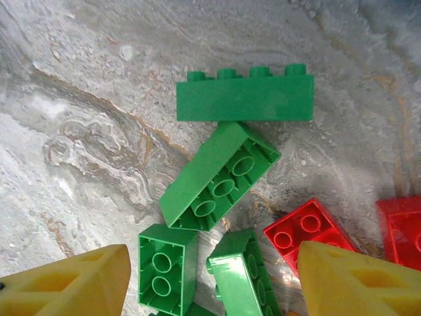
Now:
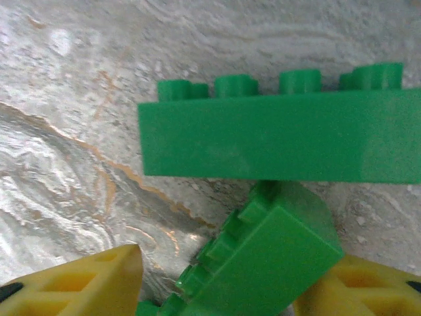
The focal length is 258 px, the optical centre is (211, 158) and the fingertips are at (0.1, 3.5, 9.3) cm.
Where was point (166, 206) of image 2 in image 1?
[184, 157]
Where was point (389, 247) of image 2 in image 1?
[320, 179]
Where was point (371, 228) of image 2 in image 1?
[310, 168]
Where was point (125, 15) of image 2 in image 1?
[168, 38]
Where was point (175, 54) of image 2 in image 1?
[197, 61]
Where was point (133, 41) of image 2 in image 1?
[172, 53]
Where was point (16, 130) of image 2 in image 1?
[89, 108]
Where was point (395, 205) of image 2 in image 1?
[323, 152]
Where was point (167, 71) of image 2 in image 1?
[191, 71]
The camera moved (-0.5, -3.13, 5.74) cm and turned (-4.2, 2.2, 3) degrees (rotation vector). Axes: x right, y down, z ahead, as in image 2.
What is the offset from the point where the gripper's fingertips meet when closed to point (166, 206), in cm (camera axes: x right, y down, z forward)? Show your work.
In image 1: (184, 157)
Lens distortion: small
Corrected for the turn = (184, 157) rotated by (4.2, -2.2, -3) degrees = (173, 140)
Shift in y = 140 - 206 = -66 px
Pixels from centre = 140 - 158 = -18 px
Depth = (focal length * move down - pixels from centre * move ahead) / shift = (258 * (-3.13) - (-18) * 5.74) / (-66) = (-807.54 - (-103.32)) / (-66) = -704.22 / (-66) = 10.7 cm
Right of the camera = (x - centre x) * depth / focal length = (166 - 211) * 10.7 / 258 = -1.9 cm
Down from the camera = (y - centre y) * depth / focal length = (206 - 158) * 10.7 / 258 = 2.0 cm
From the fingertips = (right, down, depth) - fingertips = (-1.9, 2.0, 10.7) - (0.1, 3.5, 9.3) = (-2.0, -1.5, 1.4) cm
Between the fingers? no
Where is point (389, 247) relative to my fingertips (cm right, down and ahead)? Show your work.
In image 1: (320, 179)
Lens distortion: small
Corrected for the turn = (320, 179) rotated by (4.2, -2.2, -3) degrees = (309, 155)
Shift in y = 155 - 247 = -92 px
Pixels from centre = 155 - 158 = -3 px
Depth = (focal length * move down - pixels from centre * move ahead) / shift = (258 * (-3.13) - (-3) * 5.74) / (-92) = (-807.54 - (-17.22)) / (-92) = -790.32 / (-92) = 8.6 cm
Right of the camera = (x - centre x) * depth / focal length = (389 - 211) * 8.6 / 258 = 5.9 cm
Down from the camera = (y - centre y) * depth / focal length = (247 - 158) * 8.6 / 258 = 3.0 cm
From the fingertips = (right, down, depth) - fingertips = (5.9, 3.0, 8.6) - (0.1, 3.5, 9.3) = (5.8, -0.5, -0.7) cm
Between the fingers? no
